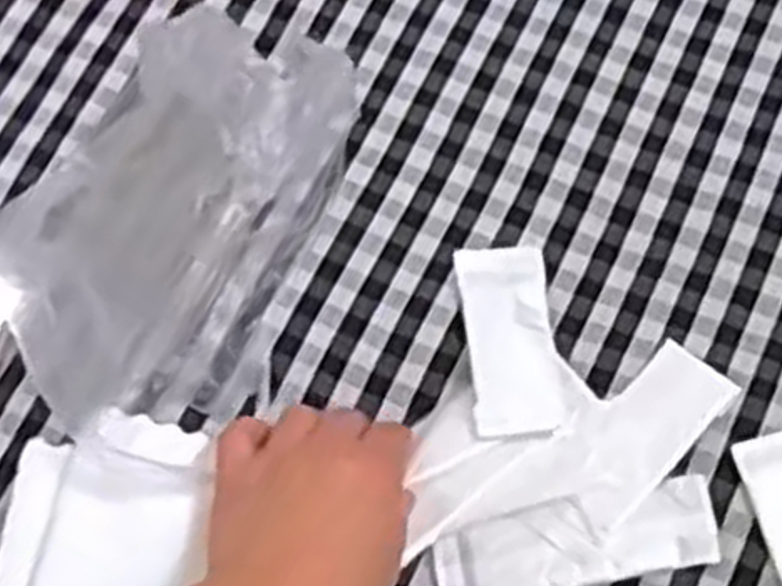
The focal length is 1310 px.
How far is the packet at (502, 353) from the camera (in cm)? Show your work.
Opposite edges: (497, 248), (523, 437)
Actual span ≈ 9.3 cm
Span in pixels = √((523 − 497)² + (437 − 248)²) = 191 px
Distance from the camera = focal length × actual span / span in pixels = 1310 × 9.3 / 191 = 63.8 cm
